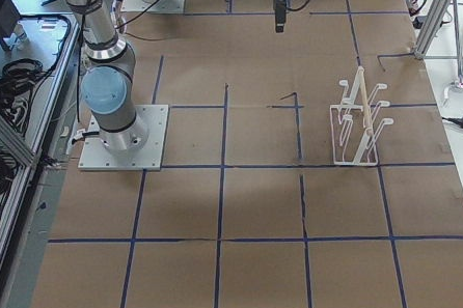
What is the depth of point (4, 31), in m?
2.298
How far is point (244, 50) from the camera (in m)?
1.433
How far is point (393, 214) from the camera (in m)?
1.093
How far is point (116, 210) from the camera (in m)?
1.112
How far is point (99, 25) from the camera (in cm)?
99.3
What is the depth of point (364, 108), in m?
1.055
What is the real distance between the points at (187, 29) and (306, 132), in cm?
66.9
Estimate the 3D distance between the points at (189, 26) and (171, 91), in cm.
34.8
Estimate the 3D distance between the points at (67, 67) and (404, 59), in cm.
194.0
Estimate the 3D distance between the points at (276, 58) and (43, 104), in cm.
149.7
